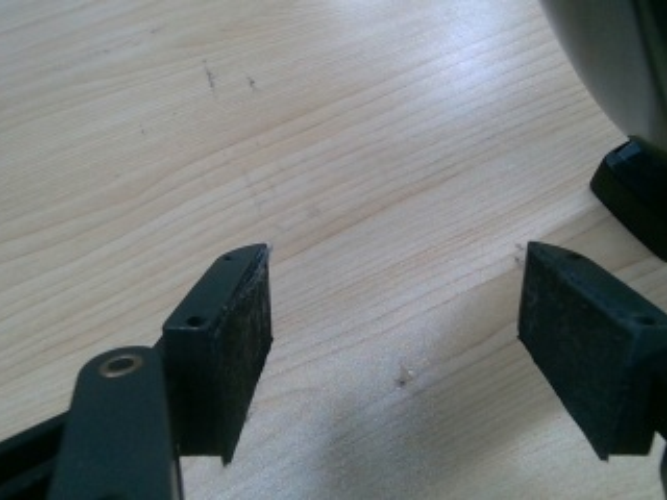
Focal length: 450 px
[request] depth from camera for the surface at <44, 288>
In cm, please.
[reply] 19.7
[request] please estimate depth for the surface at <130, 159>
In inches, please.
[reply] 9.2
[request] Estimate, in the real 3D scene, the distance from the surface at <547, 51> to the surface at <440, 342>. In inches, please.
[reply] 6.7
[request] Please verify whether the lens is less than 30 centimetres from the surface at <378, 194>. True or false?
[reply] True.
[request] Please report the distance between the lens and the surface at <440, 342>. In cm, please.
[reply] 15.5
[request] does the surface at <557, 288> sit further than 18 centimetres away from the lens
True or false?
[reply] False.
